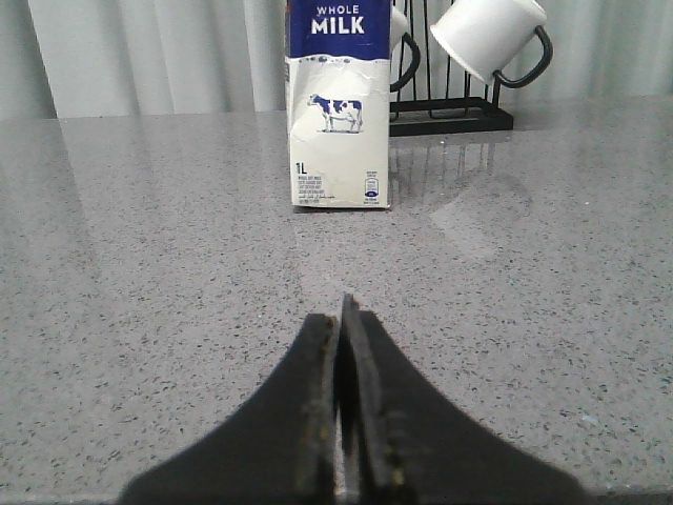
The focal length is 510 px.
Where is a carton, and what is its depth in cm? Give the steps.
Location: (338, 58)
Edge pixels: (286, 104), (388, 104)
Apparent span = 388 - 286 = 102 px
True span: about 7.2 cm
Depth = focal length * true span / apparent span = 510 * 7.2 / 102 = 36.0 cm
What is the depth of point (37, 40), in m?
0.725
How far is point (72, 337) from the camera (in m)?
0.264
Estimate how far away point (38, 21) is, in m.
0.704
